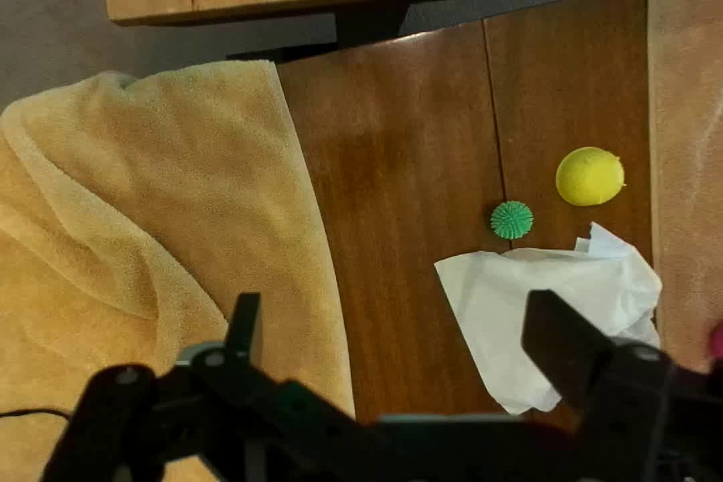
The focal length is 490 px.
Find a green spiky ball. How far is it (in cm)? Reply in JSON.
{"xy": [512, 213], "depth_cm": 49.1}
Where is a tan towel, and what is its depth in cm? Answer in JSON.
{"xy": [84, 215], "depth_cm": 52.6}
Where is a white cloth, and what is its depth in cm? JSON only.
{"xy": [598, 275], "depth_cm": 49.6}
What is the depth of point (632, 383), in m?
0.10
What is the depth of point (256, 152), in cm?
52.1
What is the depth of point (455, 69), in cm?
49.3
